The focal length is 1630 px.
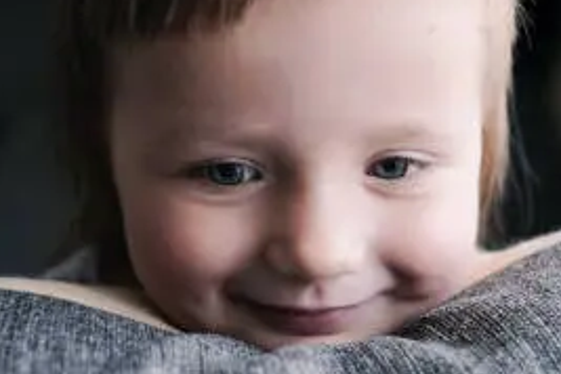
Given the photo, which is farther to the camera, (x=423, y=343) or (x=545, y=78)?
(x=545, y=78)

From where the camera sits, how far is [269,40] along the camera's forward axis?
66 cm

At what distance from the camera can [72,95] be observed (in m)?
0.83

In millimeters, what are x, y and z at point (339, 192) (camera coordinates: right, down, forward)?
(24, 2, 678)

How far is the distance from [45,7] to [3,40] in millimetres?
84

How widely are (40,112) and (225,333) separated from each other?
720 mm

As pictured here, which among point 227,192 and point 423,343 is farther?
point 227,192

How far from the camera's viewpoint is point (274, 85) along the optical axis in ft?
2.17

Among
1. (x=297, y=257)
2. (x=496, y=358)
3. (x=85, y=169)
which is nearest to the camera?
(x=496, y=358)

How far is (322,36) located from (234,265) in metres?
0.11

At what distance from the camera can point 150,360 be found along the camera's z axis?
1.71 feet

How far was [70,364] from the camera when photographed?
501mm

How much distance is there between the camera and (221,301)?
722mm

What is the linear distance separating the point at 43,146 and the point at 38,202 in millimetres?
96

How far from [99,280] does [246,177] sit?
22cm

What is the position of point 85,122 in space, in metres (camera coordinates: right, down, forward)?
(-0.10, -0.03, 0.83)

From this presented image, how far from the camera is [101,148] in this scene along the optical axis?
2.72 feet

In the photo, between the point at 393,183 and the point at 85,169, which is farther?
the point at 85,169

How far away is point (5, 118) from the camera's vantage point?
4.86 ft

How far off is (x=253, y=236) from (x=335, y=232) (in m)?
0.04

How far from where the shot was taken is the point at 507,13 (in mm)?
769

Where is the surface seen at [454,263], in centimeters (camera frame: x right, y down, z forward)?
(8, 3, 73)

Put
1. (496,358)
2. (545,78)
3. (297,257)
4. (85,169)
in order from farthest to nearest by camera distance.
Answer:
1. (545,78)
2. (85,169)
3. (297,257)
4. (496,358)
